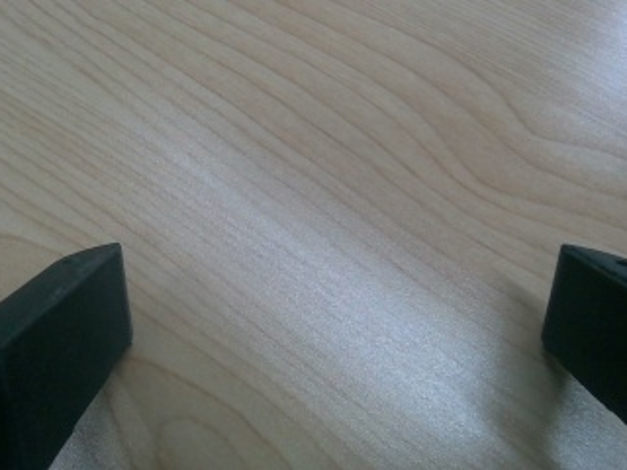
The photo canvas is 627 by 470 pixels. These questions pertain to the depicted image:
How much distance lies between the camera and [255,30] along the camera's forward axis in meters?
0.141

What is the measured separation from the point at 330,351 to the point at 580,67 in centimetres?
12.1

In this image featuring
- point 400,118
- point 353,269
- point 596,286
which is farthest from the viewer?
point 400,118

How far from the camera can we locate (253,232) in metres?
0.108

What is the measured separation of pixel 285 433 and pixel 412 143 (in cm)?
8.3

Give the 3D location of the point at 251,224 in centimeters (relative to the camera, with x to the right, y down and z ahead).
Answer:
(-1.6, -0.3, 10.9)

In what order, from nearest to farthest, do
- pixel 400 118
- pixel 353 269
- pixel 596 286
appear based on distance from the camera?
pixel 596 286
pixel 353 269
pixel 400 118

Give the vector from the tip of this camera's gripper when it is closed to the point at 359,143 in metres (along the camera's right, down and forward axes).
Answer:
(0.009, -0.032, 0.009)

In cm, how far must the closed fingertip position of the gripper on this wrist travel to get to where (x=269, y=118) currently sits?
4.6

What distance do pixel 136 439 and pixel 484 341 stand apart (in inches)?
3.09

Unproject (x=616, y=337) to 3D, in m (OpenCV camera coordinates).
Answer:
(0.049, 0.017, 0.071)

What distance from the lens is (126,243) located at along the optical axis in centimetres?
10.6

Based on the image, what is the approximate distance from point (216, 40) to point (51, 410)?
0.391 feet

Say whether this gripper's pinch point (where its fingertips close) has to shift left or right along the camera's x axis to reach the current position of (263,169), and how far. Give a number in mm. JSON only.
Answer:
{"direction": "left", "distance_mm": 18}

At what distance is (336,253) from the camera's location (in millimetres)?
106

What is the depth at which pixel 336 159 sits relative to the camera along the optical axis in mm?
119

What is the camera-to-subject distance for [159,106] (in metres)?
0.126

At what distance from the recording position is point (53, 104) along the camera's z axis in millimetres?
125

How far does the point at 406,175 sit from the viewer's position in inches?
4.61

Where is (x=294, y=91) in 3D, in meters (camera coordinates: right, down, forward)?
(-0.006, -0.044, 0.130)

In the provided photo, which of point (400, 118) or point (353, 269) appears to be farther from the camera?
point (400, 118)

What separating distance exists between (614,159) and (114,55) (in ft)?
0.504

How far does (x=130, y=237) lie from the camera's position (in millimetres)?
107

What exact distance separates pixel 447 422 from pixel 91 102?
129 mm

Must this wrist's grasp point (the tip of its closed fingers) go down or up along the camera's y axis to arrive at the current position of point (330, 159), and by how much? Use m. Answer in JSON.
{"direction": "up", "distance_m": 0.027}

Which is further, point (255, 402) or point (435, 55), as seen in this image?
point (435, 55)

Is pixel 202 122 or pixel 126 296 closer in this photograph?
pixel 126 296
